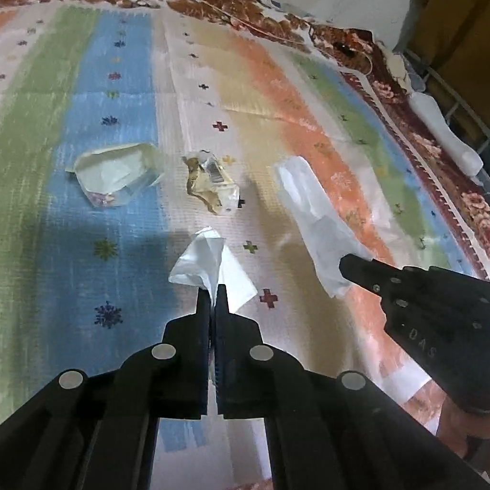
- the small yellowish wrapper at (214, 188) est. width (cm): 4.9
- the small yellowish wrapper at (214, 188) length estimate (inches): 2.8
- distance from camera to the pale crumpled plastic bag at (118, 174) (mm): 265
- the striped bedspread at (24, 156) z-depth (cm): 26.4
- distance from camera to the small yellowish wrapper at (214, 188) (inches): 11.7
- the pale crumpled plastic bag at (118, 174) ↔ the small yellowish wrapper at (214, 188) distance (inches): 3.8
